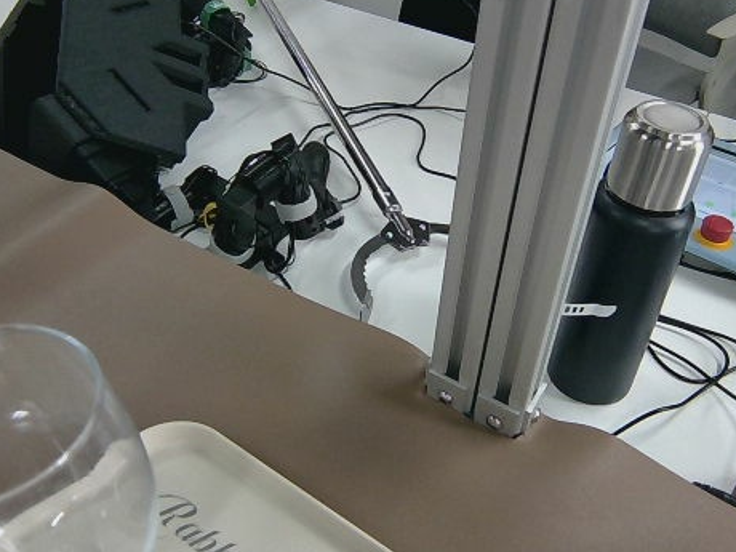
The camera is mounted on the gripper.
Q: whether the spot at column 704, row 372 is farther from the viewer than the spot at column 405, row 354
A: Yep
Q: Which lies at the greater depth: the spot at column 370, row 98 or the spot at column 103, row 543?
A: spot at column 370, row 98
Q: Which is the far one, the spot at column 10, row 127 or the spot at column 565, row 448?
A: spot at column 10, row 127
Q: Find the distance between the spot at column 370, row 98 and the spot at column 565, row 448. (Unit: centimeters) Just the number.
A: 65.2
Q: How distant is the spot at column 10, row 127 from the spot at column 405, row 354? (Unit: centimeters) Just the number.
A: 46.4
Q: Estimate the true distance between the spot at column 103, row 543 and the spot at column 664, row 140. (Unit: centimeters) Just the number.
A: 38.6
Q: In this image, is the spot at column 664, row 140 over 30 centimeters away from the camera?
A: Yep
